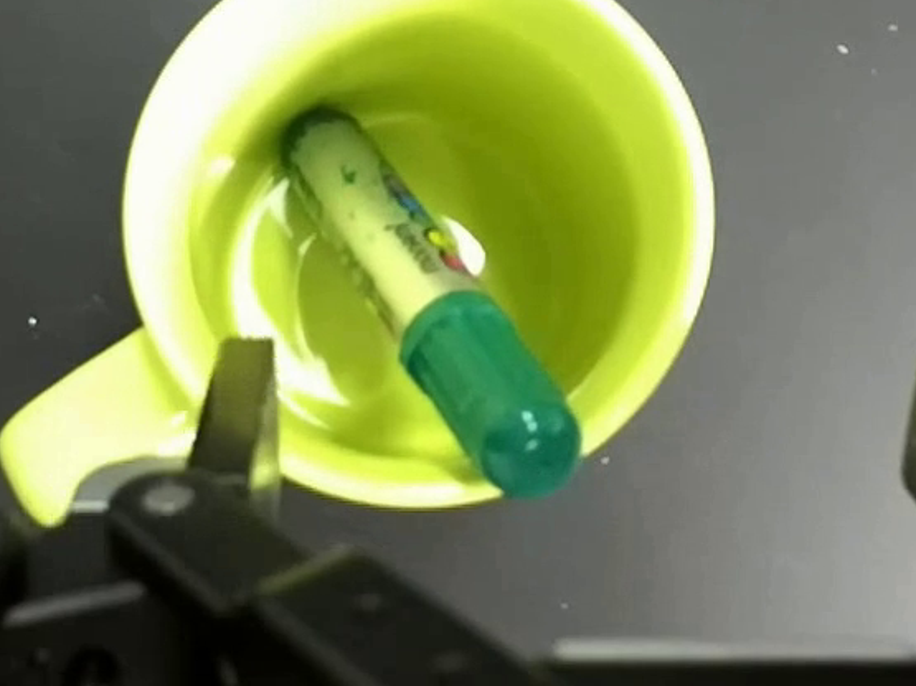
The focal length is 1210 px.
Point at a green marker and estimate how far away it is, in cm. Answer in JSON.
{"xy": [469, 360], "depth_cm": 17.0}
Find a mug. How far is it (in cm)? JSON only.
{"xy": [431, 30], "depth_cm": 20.9}
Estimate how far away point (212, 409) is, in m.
0.136
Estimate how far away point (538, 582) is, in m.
0.262
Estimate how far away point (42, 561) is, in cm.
11.4
